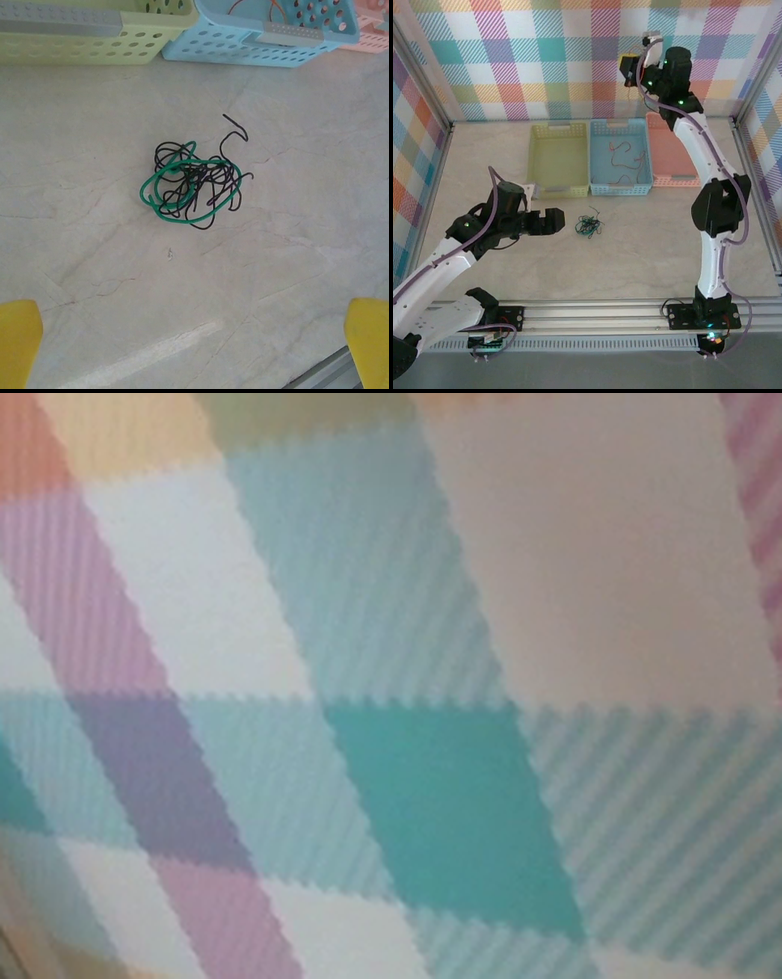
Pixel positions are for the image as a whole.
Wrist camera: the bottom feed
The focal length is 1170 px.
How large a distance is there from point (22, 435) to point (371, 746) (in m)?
0.180

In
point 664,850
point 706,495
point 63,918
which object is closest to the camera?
point 706,495

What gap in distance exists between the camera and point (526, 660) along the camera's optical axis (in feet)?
1.083

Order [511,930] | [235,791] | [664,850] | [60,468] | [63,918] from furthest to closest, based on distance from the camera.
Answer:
[63,918] → [235,791] → [60,468] → [511,930] → [664,850]

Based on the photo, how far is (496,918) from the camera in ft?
1.307

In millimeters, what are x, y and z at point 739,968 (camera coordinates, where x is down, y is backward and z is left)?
(83, -331, -102)

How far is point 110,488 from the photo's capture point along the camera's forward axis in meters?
0.428

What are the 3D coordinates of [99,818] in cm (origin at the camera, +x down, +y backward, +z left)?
(6.5, -57.3, 14.2)

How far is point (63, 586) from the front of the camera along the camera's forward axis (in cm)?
48.5

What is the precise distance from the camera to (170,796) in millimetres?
514

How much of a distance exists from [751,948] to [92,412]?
0.915 feet

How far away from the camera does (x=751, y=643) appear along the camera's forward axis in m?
0.278

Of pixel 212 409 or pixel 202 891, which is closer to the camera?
pixel 212 409

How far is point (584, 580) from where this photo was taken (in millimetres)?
303

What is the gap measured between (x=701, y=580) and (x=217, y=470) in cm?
17.1

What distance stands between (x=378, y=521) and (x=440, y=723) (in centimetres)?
6.7

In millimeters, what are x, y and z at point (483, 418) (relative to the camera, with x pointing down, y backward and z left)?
(-67, -300, -24)

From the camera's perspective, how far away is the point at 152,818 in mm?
536

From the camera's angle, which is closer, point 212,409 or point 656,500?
point 656,500

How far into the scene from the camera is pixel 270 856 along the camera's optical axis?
1.578 ft

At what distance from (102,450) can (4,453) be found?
65 mm

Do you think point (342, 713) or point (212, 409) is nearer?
point (212, 409)

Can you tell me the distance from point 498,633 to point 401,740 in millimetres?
68
